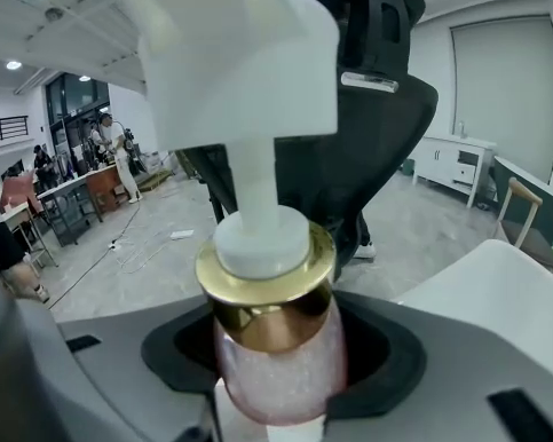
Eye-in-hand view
[INFO] distant one of the black chair located at column 369, row 89, the surface at column 163, row 179: surface at column 163, row 179
[INFO] the surface at column 386, row 165 or the surface at column 172, row 242 farther away: surface at column 172, row 242
[INFO] proximity winner the surface at column 182, row 199 vs the surface at column 267, row 346: surface at column 267, row 346
[INFO] nearer item, the surface at column 292, row 145 vs the surface at column 379, row 282: surface at column 292, row 145
[INFO] Distance (the black chair located at column 369, row 89, the surface at column 386, row 165) (inches): 8
[INFO] the surface at column 182, row 199 to the surface at column 172, row 242 dist (inches): 47
[INFO] distance from the surface at column 292, row 145 to the surface at column 379, row 282 (inches): 40
